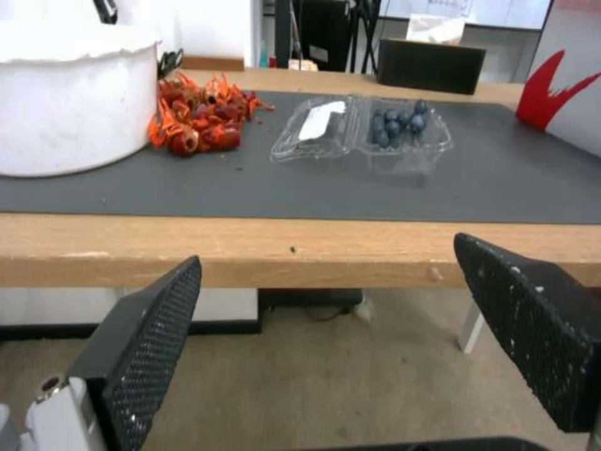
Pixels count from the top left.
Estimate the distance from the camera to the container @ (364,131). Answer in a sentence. Along the camera's viewing axis, the container @ (364,131) is 381 millimeters out.
